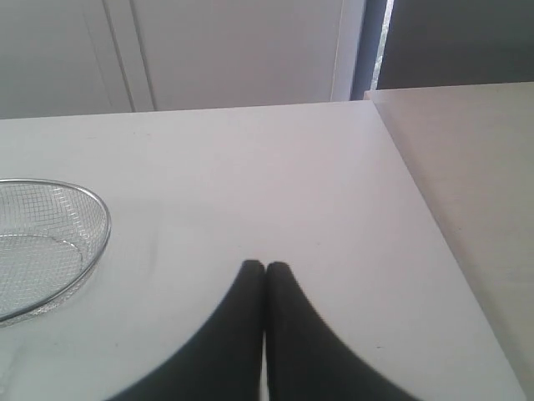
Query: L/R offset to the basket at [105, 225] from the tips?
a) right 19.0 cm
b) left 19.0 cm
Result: b)
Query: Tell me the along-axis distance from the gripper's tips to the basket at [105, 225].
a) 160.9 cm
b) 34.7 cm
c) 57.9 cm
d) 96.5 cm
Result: b)
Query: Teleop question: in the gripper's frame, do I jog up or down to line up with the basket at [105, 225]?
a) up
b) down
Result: b)
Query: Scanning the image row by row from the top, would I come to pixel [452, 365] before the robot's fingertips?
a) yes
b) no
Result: b)
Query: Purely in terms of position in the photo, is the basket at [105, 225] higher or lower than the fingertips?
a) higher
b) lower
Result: a)
